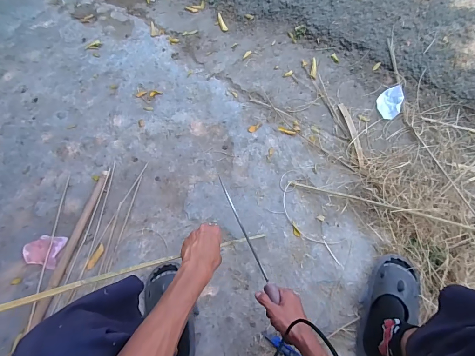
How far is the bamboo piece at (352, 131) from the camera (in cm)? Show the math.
Endpoints: (341, 103), (363, 166)
Physical size ~ 23.8 cm
Size in pixels = sqrt((363 - 341)**2 + (166 - 103)**2) = 67 px
Focal length ~ 300 px
Distance from the camera = focal length * physical size / size in pixels = 300 * 23.8 / 67 = 106.6 cm
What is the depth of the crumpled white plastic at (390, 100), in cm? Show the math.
Endpoints: (390, 87), (390, 119)
Physical size ~ 12.0 cm
Size in pixels = 119 - 87 = 32 px
Distance from the camera = focal length * physical size / size in pixels = 300 * 12.0 / 32 = 112.5 cm
